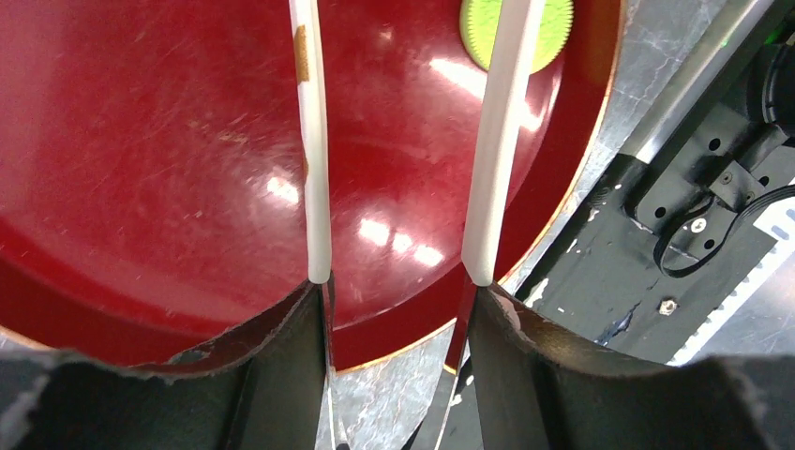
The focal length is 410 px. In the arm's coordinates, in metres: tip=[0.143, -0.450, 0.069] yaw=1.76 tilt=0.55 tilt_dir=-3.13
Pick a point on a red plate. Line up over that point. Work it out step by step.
Red plate: pixel (153, 241)
Spot straight below the gripper: (387, 228)
Offset right in the picture ~ -0.109 m
Offset up in the picture ~ -0.001 m
Picture right, in the arm's axes = (cos(yaw), sin(yaw)) = (cos(1.76), sin(1.76)) = (-0.188, 0.982)
Picture up, in the arm's axes = (-sin(yaw), cos(yaw)) = (-0.982, -0.188)
Move = offset right * picture right + offset up * picture up = -0.109 * (-0.188, 0.982) + (-0.001) * (-0.982, -0.188) = (0.021, -0.107) m
New position = tip + move = (0.143, -0.450) + (0.021, -0.107) = (0.164, -0.557) m
Length of the move = sqrt(0.021**2 + (-0.107)**2) = 0.109 m
Already lined up (within 0.02 m)? 0.109 >= 0.02, so no
